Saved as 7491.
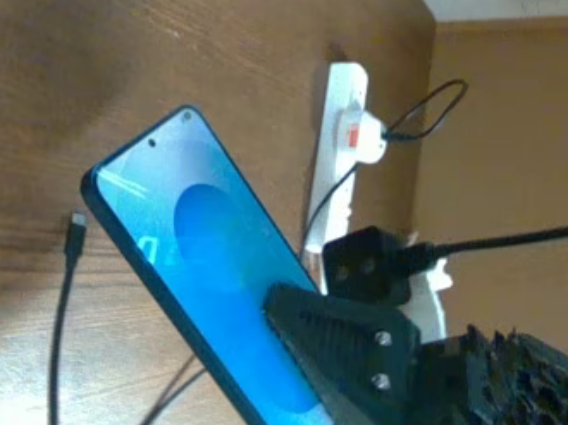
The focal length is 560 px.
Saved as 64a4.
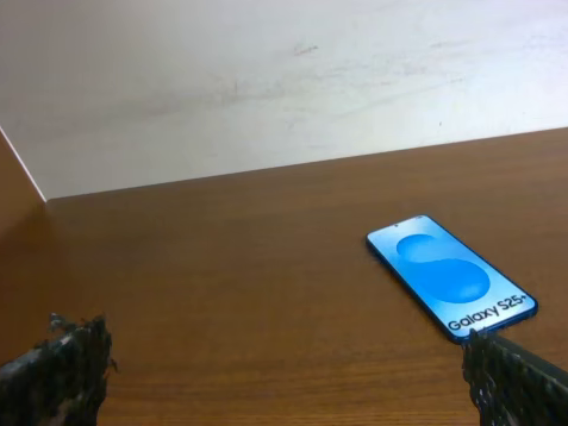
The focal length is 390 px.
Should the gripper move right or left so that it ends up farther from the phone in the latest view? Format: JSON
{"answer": "left"}

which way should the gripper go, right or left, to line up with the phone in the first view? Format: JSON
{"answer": "left"}

